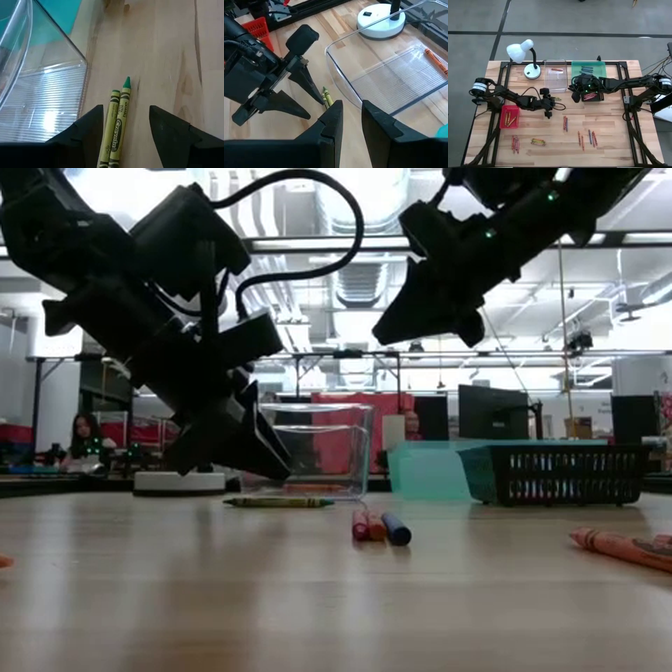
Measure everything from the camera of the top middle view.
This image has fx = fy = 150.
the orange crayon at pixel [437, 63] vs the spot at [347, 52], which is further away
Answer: The spot at [347, 52]
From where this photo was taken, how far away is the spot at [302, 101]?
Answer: Approx. 12.5 in
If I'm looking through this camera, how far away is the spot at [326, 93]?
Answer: Approx. 12.2 in
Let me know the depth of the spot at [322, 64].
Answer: Approx. 14.7 in
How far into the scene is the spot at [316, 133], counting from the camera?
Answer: Approx. 2.4 in
